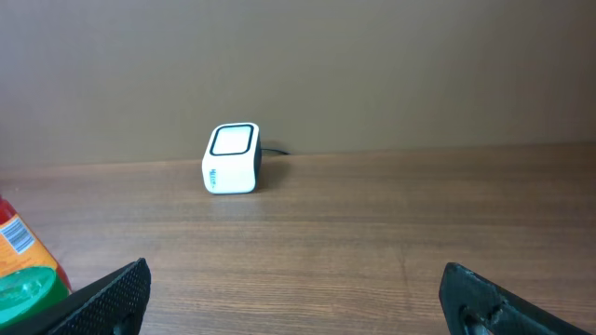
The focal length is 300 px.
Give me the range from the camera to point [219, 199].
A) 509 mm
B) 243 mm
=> A)
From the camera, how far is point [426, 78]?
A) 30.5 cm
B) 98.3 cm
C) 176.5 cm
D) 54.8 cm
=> D)
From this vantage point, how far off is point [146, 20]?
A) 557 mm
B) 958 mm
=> A)
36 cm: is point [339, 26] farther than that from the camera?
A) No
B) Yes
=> B)
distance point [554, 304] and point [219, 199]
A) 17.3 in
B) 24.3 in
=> A)
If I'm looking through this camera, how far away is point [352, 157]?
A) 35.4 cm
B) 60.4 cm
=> B)
